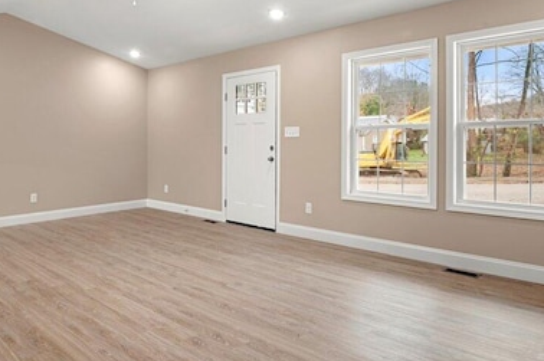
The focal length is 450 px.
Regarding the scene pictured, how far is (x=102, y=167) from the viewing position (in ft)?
23.3

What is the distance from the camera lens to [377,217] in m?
5.16

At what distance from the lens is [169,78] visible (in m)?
7.37

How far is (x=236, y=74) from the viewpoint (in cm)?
639

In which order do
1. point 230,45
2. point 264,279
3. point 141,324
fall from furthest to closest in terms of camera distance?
point 230,45
point 264,279
point 141,324

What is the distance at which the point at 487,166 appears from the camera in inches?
180

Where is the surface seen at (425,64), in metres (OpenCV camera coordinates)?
(1.55, -1.22, 4.81)

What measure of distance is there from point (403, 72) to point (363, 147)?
0.93 meters

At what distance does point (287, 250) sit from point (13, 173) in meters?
4.02

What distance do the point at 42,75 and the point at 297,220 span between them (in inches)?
167

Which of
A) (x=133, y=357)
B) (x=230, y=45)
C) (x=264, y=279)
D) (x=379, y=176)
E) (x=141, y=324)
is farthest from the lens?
(x=230, y=45)

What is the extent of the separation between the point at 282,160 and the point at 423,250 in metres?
2.04

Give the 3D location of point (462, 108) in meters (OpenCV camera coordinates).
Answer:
(1.82, -0.72, 4.61)

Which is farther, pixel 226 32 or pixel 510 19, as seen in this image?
pixel 226 32

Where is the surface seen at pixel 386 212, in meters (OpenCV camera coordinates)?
(1.20, 0.32, 5.09)

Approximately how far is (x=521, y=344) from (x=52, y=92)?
626cm

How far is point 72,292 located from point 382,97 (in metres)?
3.76

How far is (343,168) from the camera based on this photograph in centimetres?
537

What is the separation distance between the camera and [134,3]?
467cm

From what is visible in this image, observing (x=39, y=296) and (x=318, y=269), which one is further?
(x=318, y=269)

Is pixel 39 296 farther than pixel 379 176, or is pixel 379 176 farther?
pixel 379 176

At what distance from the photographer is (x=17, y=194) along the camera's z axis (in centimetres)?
607

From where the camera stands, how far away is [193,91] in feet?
23.0
